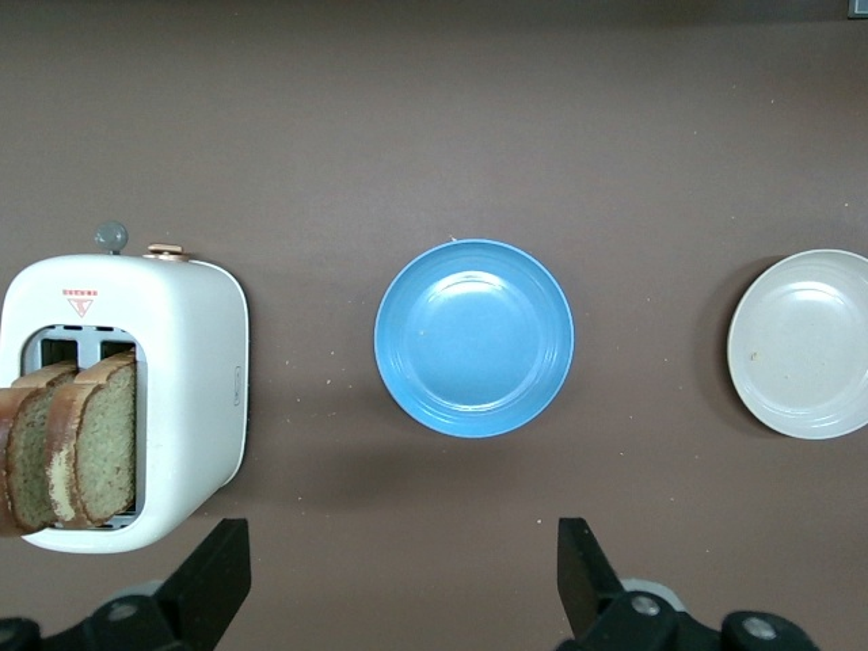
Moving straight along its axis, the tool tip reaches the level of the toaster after 21.2cm.
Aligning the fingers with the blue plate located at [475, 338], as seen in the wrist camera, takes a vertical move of 2.2cm up.
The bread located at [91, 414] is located 27.0cm from the end effector's fingertips.
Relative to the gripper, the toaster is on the left.
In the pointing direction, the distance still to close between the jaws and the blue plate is 38.1cm.
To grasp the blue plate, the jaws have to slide right.
